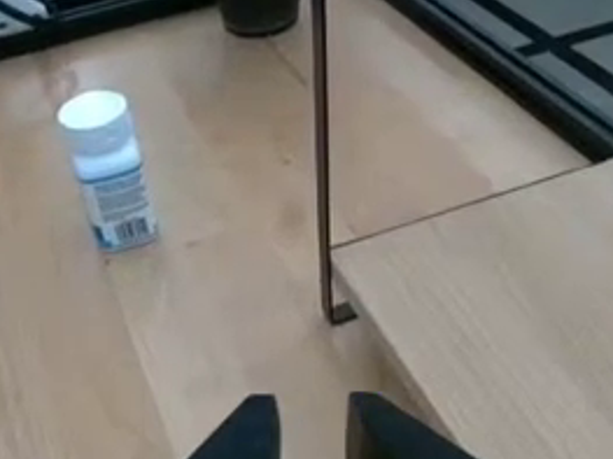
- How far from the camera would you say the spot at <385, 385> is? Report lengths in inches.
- 14.2 inches
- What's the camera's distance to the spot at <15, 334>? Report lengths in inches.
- 15.6 inches
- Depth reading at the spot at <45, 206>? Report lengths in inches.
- 19.0 inches
